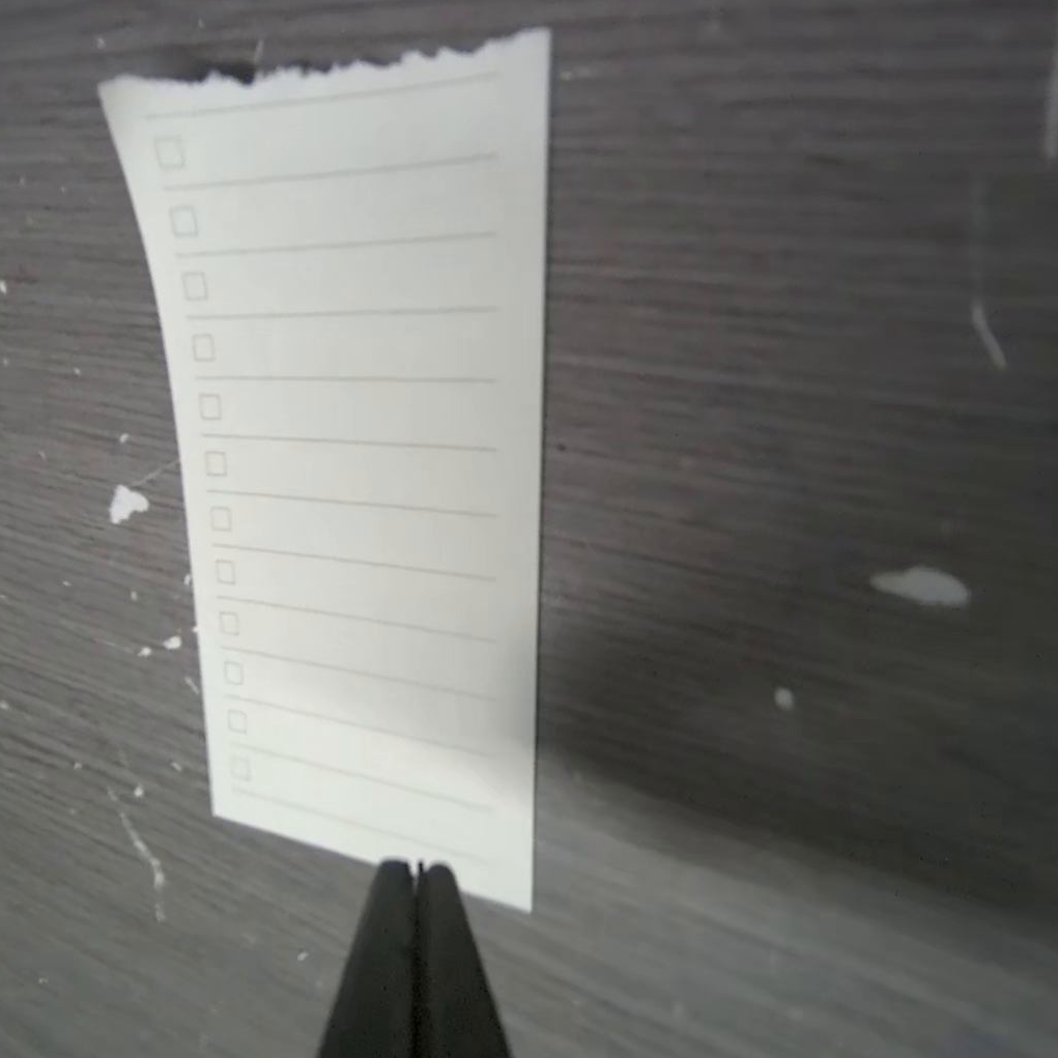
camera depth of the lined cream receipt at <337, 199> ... 11 centimeters
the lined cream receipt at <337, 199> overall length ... 13 centimeters
